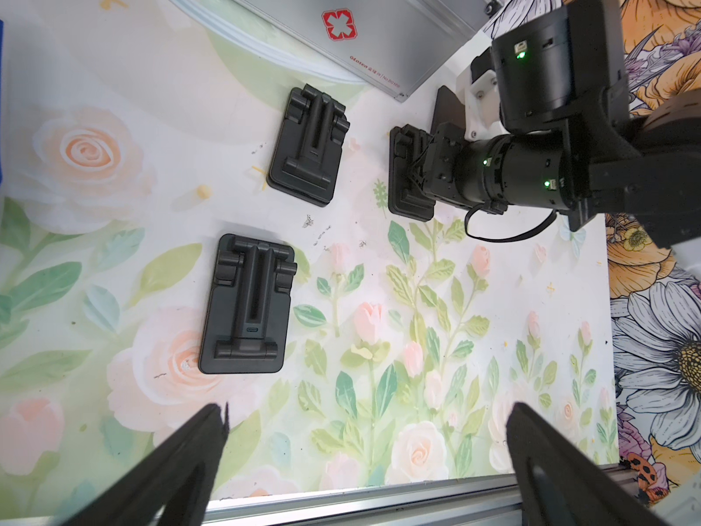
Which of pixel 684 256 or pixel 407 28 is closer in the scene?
pixel 684 256

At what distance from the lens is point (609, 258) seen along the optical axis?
0.720 m

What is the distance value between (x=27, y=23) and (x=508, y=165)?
39.1 centimetres

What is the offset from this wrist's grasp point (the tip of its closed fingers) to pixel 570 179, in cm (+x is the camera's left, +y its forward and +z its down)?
(-15.3, 10.5, -10.5)

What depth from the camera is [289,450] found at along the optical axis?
0.287 metres

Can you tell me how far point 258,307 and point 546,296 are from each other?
1.692 ft

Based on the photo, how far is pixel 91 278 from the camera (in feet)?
0.777

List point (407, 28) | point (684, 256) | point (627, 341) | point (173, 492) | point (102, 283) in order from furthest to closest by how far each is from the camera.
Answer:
point (627, 341) → point (407, 28) → point (102, 283) → point (684, 256) → point (173, 492)

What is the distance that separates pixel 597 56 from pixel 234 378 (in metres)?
0.351

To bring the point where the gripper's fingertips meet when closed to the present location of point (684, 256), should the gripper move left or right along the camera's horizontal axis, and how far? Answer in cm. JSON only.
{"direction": "right", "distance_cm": 20.4}

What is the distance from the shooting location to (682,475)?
0.555 meters

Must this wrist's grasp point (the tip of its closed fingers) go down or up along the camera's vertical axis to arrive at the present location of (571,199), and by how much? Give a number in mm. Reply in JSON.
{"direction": "up", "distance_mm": 92}

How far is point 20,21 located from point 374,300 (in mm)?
370

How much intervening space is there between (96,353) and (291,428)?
16.7cm

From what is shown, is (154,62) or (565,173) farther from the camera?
(154,62)

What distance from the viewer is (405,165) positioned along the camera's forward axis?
37.9 centimetres

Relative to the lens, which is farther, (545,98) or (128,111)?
(128,111)

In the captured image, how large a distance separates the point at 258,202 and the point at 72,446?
0.720ft

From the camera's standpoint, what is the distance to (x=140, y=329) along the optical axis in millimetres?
248

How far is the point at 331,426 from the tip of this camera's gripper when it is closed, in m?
0.240

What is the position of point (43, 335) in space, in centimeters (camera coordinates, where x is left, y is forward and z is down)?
(21.3, 22.2, 4.7)

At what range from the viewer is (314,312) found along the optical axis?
0.316 metres

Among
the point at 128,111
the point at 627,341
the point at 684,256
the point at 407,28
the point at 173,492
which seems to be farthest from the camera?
the point at 627,341

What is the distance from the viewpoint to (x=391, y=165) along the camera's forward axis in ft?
1.242

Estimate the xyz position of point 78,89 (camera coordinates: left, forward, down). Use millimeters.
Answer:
(217, 247, -130)

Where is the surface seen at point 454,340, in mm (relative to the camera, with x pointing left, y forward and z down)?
(-145, 403, 100)

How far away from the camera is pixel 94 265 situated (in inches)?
9.41
